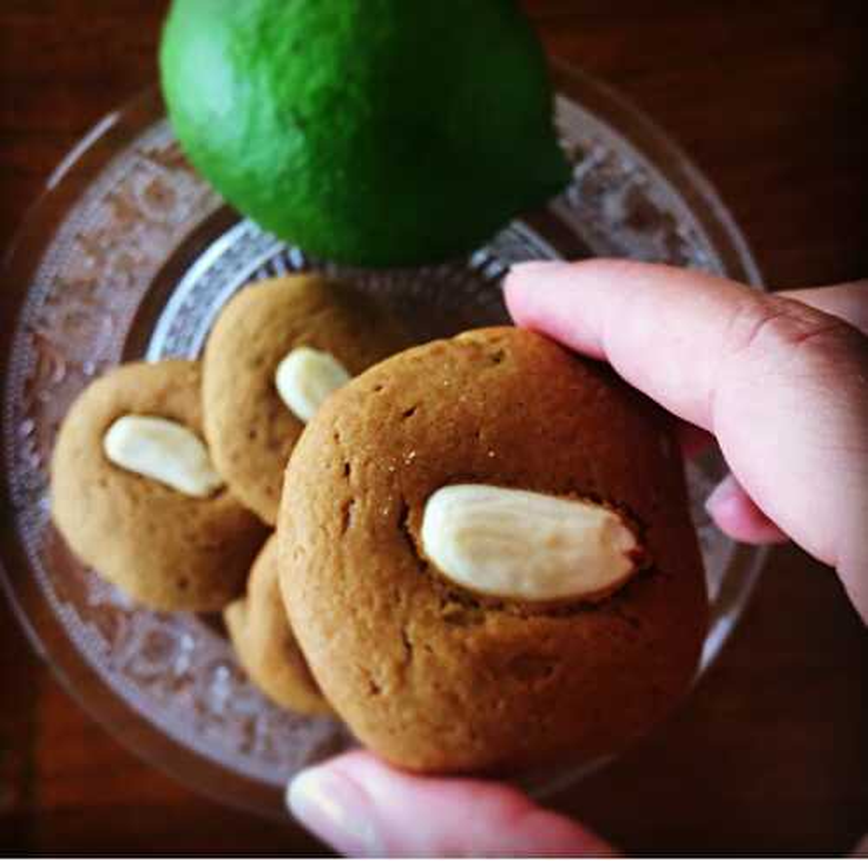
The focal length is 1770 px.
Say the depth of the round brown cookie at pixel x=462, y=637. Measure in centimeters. 20.6 cm
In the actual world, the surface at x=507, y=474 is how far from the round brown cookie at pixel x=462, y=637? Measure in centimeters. 2.0 cm
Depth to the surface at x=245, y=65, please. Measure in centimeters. 23.5 cm
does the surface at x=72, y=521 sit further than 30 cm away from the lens no
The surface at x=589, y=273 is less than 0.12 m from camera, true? no
